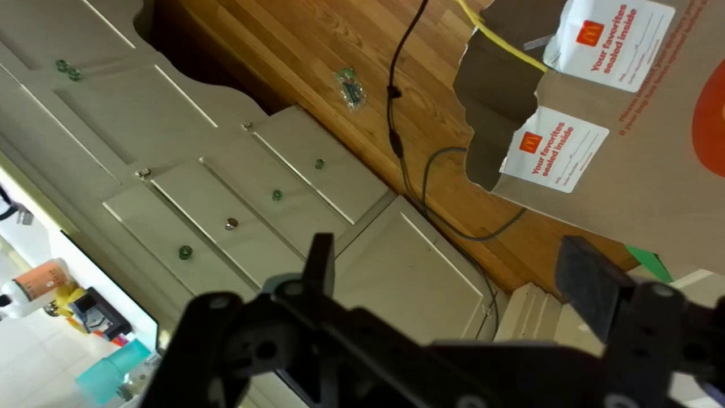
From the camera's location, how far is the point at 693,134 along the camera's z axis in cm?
33.0

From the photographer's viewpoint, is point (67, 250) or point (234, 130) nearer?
point (67, 250)

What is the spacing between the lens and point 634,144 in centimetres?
33.5

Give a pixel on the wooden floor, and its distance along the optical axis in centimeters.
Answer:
(318, 51), 146.0 centimeters

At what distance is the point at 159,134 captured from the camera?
1.234 meters

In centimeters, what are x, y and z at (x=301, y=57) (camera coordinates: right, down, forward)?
(-23.5, -53.9, 151.1)

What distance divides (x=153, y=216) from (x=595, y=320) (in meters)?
1.109

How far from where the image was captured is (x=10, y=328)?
1.259 metres

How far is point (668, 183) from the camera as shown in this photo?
0.347 m

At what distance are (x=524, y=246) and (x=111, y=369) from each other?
1.206 m

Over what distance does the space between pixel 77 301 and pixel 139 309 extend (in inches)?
8.11

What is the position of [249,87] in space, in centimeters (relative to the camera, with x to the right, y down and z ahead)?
(-48.2, -49.1, 172.5)

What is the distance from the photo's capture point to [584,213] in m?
0.360

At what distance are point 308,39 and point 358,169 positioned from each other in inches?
19.17

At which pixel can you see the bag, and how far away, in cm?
(634, 153), 33.8 cm

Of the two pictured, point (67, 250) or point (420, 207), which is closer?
point (67, 250)

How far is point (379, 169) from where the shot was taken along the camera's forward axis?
1563 mm

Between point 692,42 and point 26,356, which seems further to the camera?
point 26,356

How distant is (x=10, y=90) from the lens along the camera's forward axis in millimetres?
1100
